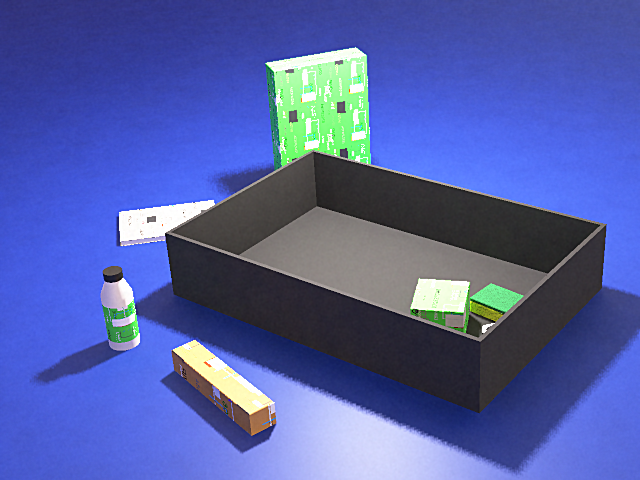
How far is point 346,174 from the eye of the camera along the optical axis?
198.1 cm

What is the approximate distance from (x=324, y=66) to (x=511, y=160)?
0.495 m

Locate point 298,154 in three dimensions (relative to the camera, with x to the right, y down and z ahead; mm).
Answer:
(-41, -164, 2016)

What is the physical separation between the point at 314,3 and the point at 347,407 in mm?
2117

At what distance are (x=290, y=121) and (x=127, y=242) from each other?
0.382 metres

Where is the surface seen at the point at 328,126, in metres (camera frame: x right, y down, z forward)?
(0.016, -0.217, 2.012)

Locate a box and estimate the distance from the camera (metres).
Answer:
(224, 387), 1.494 metres

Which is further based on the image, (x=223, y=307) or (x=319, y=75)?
(x=319, y=75)

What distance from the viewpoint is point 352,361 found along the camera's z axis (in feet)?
5.210

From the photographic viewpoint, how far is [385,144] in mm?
2324

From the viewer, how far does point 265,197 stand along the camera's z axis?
1.928m

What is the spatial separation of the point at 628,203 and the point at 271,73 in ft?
2.369

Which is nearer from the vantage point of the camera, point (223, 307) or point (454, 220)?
point (223, 307)

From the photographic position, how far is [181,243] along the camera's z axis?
1.731 m

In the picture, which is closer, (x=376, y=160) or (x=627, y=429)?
(x=627, y=429)

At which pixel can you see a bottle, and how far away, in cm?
(119, 310), 162.5 cm

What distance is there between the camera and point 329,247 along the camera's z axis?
1914 mm

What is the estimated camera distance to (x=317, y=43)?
2.995m

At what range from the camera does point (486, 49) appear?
2.860 metres
